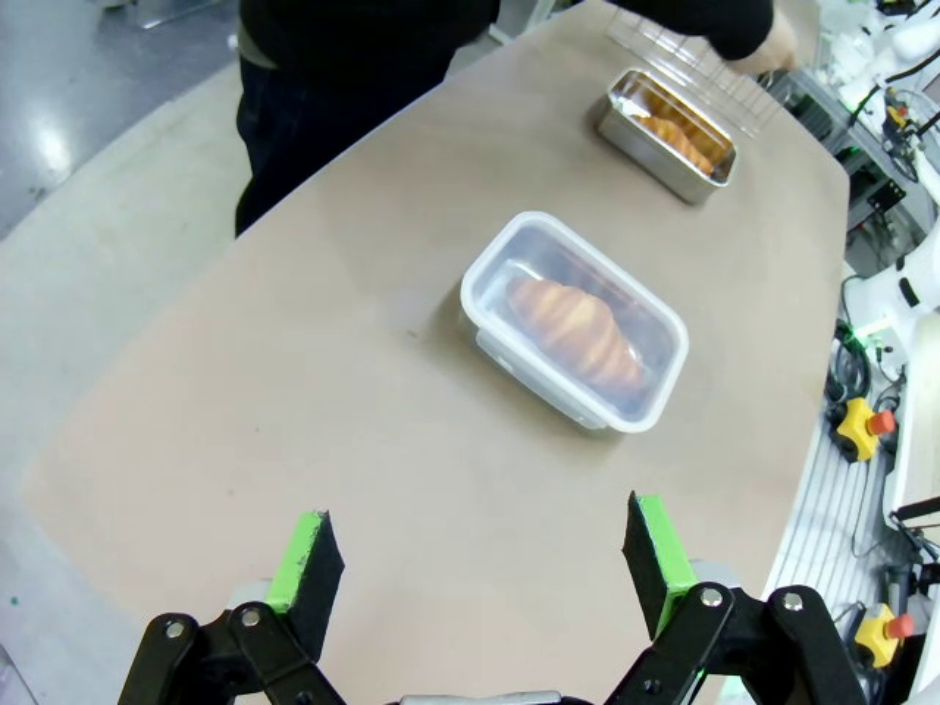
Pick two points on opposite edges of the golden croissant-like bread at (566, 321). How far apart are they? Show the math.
Real span ≈ 14.0 cm
Opposite edges: (511, 280), (639, 376)
Span in the image = √((639 − 511)² + (376 − 280)²) = 160 px
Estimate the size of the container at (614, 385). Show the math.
Real span ≈ 19.1 cm
Opposite edges: (481, 255), (666, 399)
Span in the image = √((666 − 481)² + (399 − 255)²) = 234 px
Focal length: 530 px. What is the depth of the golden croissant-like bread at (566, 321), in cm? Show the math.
Depth = focal length × real span ÷ span in the image = 530 × 14.0 ÷ 160 = 46.4 cm
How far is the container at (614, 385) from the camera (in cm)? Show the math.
Depth = focal length × real span ÷ span in the image = 530 × 19.1 ÷ 234 = 43.3 cm
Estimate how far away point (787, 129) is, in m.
0.805
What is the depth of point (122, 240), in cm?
127.7
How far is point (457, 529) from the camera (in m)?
0.391
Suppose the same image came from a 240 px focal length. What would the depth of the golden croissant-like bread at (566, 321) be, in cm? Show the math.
Depth = focal length × real span ÷ span in the image = 240 × 14.0 ÷ 160 = 21.0 cm
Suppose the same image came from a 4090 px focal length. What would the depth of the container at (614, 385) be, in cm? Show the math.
Depth = focal length × real span ÷ span in the image = 4090 × 19.1 ÷ 234 = 333.8 cm
